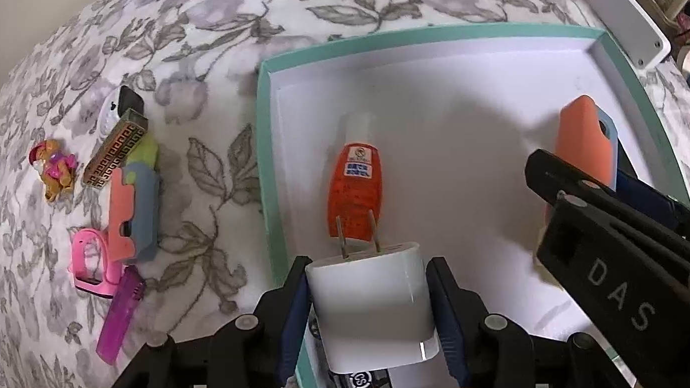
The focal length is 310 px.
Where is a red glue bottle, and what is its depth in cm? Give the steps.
Pixel: (356, 184)
Edges: (333, 174), (381, 180)
Apparent size = sqrt((381 - 333)^2 + (180 - 174)^2) = 48 px
True size: about 2.5 cm
Distance from the camera = focal length * true size / apparent size = 310 * 2.5 / 48 = 16.1 cm
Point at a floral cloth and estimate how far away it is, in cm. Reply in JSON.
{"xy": [187, 35], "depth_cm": 22.8}
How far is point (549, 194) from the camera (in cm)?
11.1
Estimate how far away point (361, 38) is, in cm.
17.9
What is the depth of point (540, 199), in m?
0.171
